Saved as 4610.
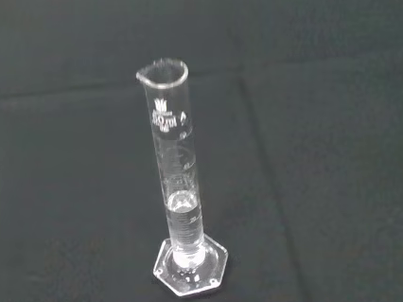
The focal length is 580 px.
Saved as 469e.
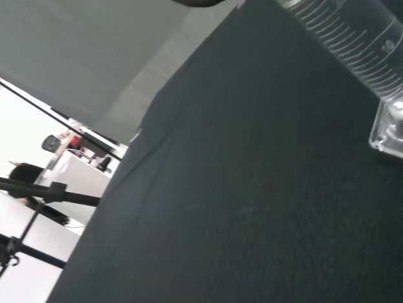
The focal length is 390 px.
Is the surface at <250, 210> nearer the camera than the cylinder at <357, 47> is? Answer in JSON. {"value": false}
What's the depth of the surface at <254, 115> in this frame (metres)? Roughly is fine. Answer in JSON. {"value_m": 0.35}
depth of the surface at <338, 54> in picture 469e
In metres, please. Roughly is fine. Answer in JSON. {"value_m": 0.16}
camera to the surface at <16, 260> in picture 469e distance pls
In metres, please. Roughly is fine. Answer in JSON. {"value_m": 0.83}
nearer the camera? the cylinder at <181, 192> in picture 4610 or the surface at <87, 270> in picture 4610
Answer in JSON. {"value": "cylinder at <181, 192> in picture 4610"}
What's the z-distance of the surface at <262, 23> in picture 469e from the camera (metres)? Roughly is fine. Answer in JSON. {"value_m": 0.52}
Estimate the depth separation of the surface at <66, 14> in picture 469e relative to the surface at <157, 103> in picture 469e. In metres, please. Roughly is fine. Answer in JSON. {"value_m": 0.84}
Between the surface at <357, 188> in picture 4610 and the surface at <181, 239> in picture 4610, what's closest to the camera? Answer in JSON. {"value": "surface at <181, 239> in picture 4610"}
